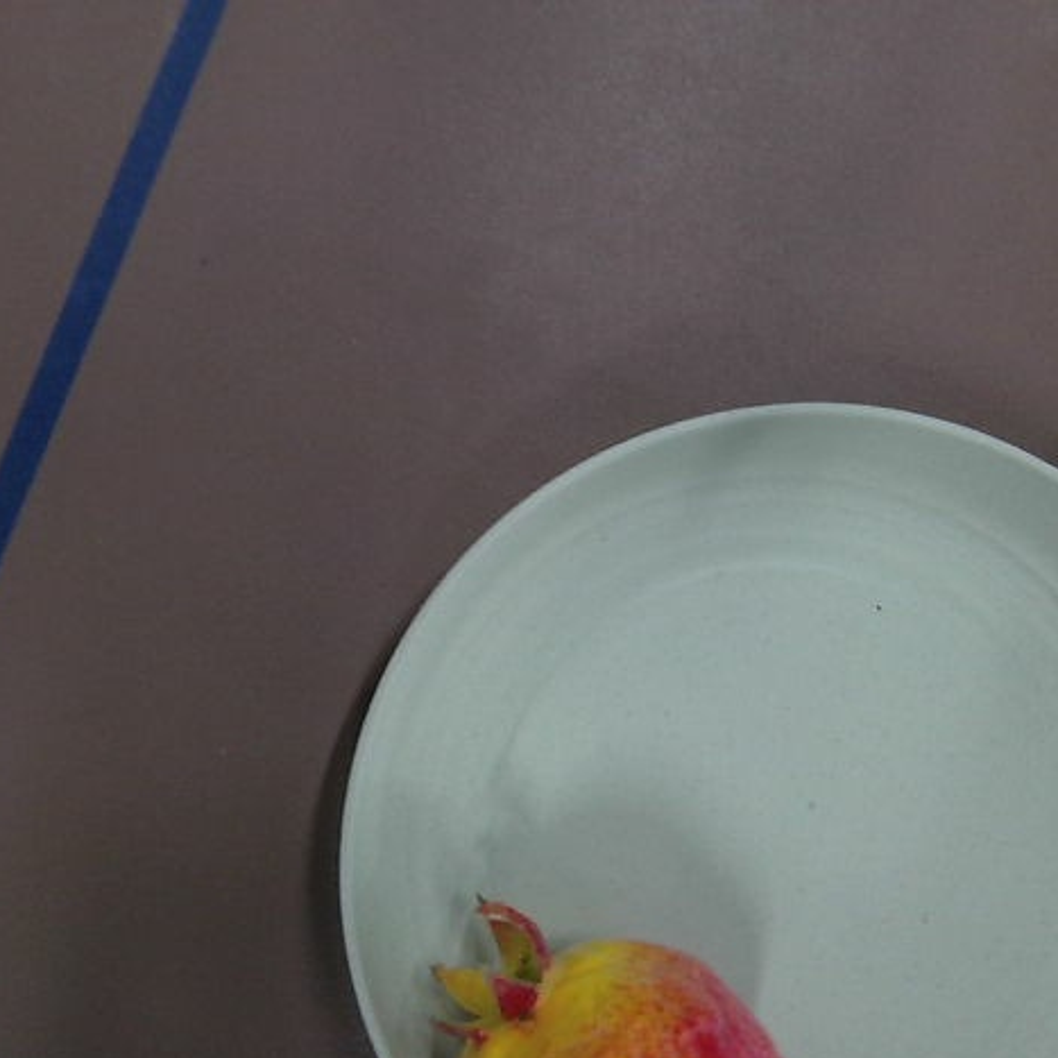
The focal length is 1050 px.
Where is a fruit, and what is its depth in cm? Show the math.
Position in the image: (608, 1013)
Edge pixels: (449, 993), (732, 993)
Span in pixels = 732 - 449 = 283 px
Real span ≈ 6.6 cm
Distance = focal length * real span / span in pixels = 1050 * 6.6 / 283 = 24.5 cm
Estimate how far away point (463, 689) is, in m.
0.269
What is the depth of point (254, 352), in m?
0.280
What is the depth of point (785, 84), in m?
0.277
